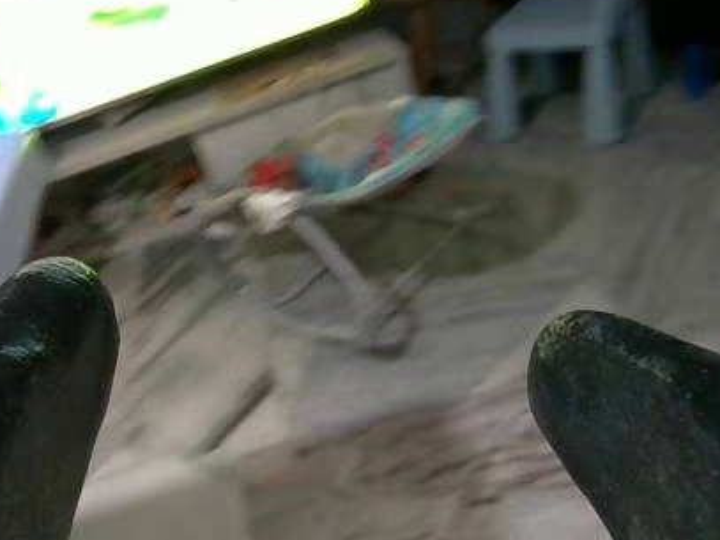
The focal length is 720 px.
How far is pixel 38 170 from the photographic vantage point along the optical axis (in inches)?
24.51

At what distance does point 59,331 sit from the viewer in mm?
80

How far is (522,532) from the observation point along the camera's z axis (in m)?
0.98

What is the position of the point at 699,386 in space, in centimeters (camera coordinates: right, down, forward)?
(3.4, 1.2, 7.6)

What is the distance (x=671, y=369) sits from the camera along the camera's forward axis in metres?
0.08

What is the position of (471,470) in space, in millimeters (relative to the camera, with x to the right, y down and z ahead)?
(161, 293, 1072)

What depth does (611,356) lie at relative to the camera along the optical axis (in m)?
0.09

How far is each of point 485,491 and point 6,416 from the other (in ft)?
3.42

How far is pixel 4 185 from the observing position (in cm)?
55.6

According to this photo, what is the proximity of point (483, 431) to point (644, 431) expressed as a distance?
42.59 inches

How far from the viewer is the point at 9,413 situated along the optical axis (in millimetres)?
64

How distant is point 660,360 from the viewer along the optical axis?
0.08 metres

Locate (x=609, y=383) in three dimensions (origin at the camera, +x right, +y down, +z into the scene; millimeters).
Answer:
(29, 13, 87)

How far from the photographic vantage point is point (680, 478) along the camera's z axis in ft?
0.24

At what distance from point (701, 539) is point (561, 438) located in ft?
0.10
